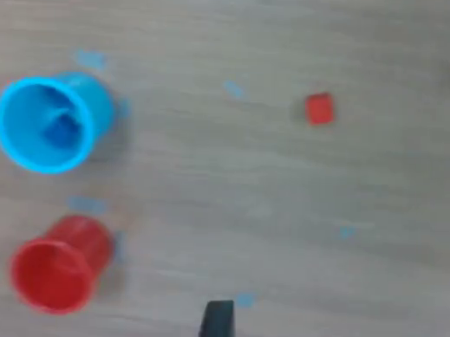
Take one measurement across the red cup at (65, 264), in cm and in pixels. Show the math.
True size: about 8.3 cm
Opposite edges: (25, 243), (95, 280)
Size in the image = sqrt((95 - 25)^2 + (280 - 243)^2) = 79 px
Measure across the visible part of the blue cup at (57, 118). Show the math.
True size: about 9.8 cm
Opposite edges: (57, 74), (57, 172)
Size in the image = 172 - 74 = 98 px
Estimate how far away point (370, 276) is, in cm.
62.2
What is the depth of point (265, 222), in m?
0.613
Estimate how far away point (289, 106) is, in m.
0.567
